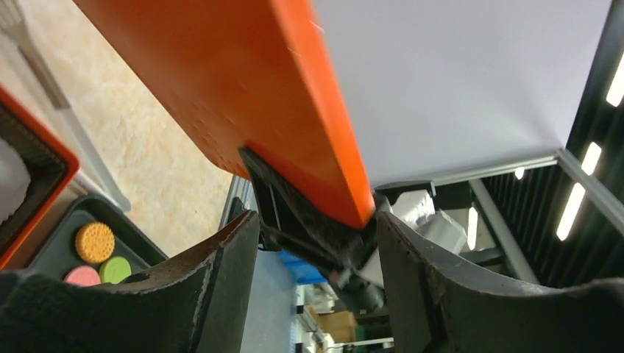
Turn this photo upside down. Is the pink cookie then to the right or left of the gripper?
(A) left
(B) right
B
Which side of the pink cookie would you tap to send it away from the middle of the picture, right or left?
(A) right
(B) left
A
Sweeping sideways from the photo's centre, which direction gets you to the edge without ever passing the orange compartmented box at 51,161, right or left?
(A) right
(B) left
A
